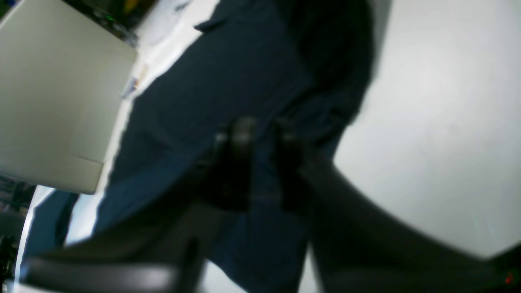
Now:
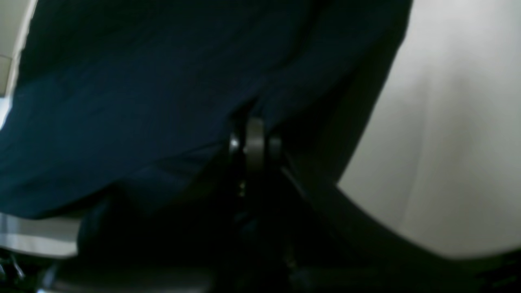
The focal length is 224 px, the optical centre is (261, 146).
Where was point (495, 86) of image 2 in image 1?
[491, 110]
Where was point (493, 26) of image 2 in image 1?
[473, 74]
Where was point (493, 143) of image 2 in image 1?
[507, 149]
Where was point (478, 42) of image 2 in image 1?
[467, 86]
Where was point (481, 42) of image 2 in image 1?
[469, 85]
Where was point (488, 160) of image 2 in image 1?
[509, 161]
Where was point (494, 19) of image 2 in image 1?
[472, 70]
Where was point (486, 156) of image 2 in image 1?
[506, 159]
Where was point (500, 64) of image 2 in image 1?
[488, 95]
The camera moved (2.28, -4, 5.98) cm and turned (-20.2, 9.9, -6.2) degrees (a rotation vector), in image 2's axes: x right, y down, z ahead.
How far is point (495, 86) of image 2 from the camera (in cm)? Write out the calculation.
Same point in image 1: (491, 110)
Lens distortion: small
Without the rotation = (491, 110) rotated by (20.2, -9.9, 6.2) degrees = (446, 56)
Disparity in x = 446 − 495 = -49 px
Pixels from centre = 446 − 261 = 185 px
Depth = (focal length × move right − pixels from centre × move ahead) / disparity = (224 × 2.28 − 185 × 5.98) / (-49) = (510.72 − 1106.3) / (-49) = -595.58 / (-49) = 12.2 cm
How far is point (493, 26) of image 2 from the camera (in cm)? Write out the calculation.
Same point in image 1: (473, 74)
Lens distortion: too large to triangulate
Estimated depth ≈ 12.7 cm
